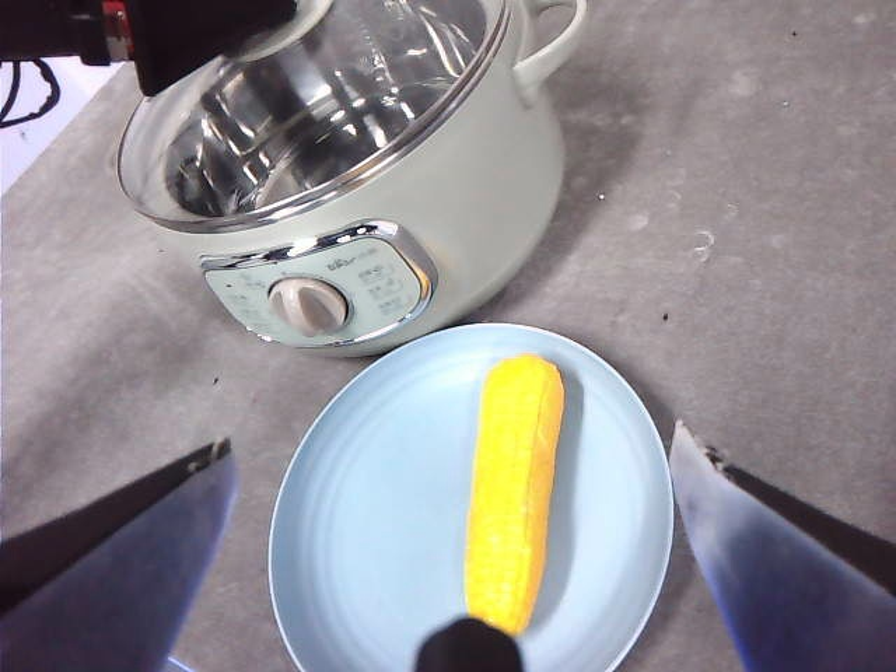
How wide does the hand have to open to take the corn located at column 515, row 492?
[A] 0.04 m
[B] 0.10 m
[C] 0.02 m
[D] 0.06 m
A
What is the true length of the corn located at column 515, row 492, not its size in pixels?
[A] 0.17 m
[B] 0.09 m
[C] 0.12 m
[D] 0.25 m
C
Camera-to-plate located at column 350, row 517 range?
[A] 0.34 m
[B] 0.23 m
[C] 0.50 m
A
